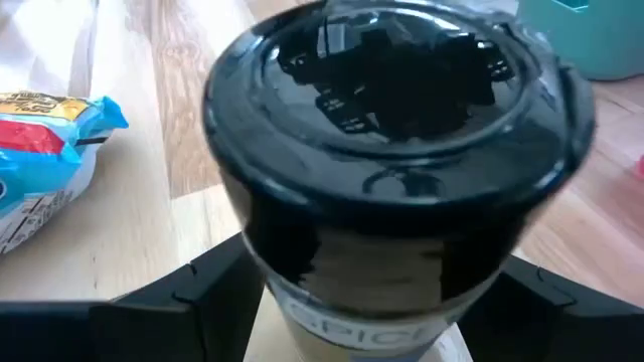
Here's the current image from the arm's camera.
### From point x=471, y=321, how far is the spice jar at x=397, y=181? Tell me briefly.
About 2.4 inches apart.

### what depth is the spice jar at x=397, y=181 at
Tell me briefly.
Around 1.8 inches.

### Give the 3D distance separating point x=256, y=323 and point x=115, y=121. Tell me briefly.
Straight line: 5.2 inches.

### How far is point x=256, y=323 from where the picture was taken? Tell me briefly.
Approximately 4.7 inches.

### What is the distance between point x=99, y=189 and point x=571, y=38, measured point to point? Tell me briefly.
It's about 11.2 inches.

### Is point x=99, y=189 at less than 8.4 inches from the camera? True or false?
True

### How far is point x=337, y=82 from where the picture was taken? Tell me briefly.
Approximately 2.5 inches.

### Point x=316, y=299 is how far from the camera? Tell me briefly.
Depth: 2.4 inches.

